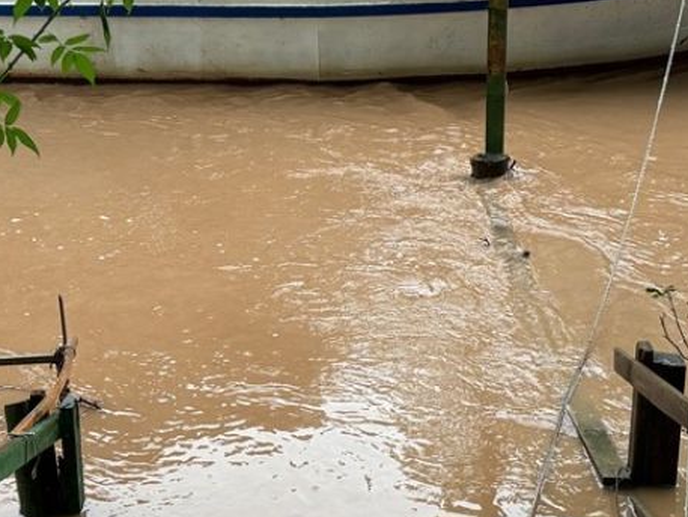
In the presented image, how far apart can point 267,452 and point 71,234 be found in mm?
2869

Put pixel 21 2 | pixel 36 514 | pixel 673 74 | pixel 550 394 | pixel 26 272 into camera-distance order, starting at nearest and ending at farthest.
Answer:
pixel 21 2 < pixel 36 514 < pixel 550 394 < pixel 26 272 < pixel 673 74

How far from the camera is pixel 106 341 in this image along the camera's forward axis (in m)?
6.91

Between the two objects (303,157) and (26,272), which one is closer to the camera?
(26,272)

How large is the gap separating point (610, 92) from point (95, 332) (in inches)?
197

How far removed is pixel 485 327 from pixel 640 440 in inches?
65.3

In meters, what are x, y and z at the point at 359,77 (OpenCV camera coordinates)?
(0.11, -1.33, 10.71)

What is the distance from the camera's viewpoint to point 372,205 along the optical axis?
28.3ft

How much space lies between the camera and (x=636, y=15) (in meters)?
10.4

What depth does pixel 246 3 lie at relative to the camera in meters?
10.4

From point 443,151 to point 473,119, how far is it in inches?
28.9

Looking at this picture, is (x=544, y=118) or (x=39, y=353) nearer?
(x=39, y=353)

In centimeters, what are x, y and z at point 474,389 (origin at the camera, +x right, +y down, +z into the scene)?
(56, 56, 638)

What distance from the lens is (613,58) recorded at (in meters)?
10.7

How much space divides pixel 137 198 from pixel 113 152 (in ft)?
3.14

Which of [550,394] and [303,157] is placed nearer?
[550,394]

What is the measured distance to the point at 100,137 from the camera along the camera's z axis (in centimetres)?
1006

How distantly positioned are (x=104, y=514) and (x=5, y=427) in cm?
75

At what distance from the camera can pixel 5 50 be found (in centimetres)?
258

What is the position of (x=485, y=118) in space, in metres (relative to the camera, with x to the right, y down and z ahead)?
(0.92, -0.91, 9.50)

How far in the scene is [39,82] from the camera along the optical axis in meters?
11.4

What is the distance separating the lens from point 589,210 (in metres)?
8.43

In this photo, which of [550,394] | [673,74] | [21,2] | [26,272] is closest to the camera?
[21,2]
